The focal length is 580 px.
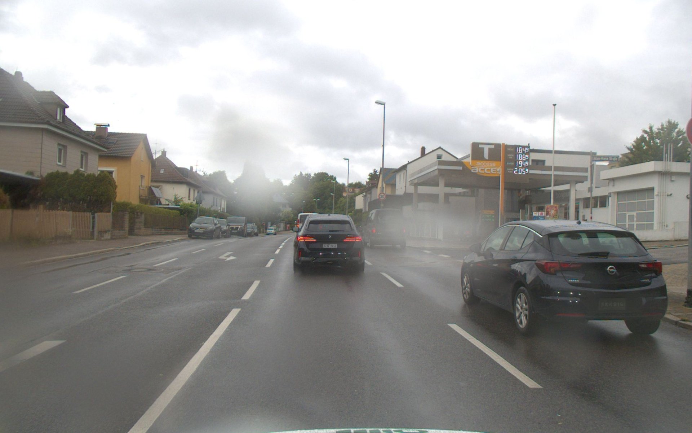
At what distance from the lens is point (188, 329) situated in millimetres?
7799

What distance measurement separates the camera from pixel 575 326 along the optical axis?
21.7 ft

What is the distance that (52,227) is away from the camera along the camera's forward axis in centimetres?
2292

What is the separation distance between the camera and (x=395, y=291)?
11720 mm

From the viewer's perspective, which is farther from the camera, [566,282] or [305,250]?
[305,250]

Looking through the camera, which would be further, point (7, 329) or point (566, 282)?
point (7, 329)

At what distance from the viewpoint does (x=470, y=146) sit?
30.3 metres

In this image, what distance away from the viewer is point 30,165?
3485 centimetres

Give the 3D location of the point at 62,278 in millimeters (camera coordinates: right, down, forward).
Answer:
(-6813, 1471, 13733)

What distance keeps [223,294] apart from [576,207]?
115ft

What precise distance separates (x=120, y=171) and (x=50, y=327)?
50989 mm

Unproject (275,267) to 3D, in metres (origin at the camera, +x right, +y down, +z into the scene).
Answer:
(-2.18, 1.51, 16.73)

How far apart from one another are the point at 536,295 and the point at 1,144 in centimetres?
3632

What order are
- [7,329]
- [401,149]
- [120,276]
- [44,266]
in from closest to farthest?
1. [7,329]
2. [120,276]
3. [44,266]
4. [401,149]

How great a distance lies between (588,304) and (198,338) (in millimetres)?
4653

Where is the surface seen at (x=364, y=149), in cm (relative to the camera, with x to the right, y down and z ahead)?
(104, -474, 4543)

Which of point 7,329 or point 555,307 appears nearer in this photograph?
point 555,307

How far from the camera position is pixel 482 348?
264 inches

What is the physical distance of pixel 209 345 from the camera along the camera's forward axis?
22.5ft

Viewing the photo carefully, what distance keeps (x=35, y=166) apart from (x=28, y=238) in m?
16.0

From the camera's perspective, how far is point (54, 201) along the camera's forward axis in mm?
29554

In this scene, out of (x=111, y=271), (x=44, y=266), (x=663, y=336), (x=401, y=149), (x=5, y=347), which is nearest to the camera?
(x=5, y=347)

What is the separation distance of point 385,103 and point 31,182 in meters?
26.0
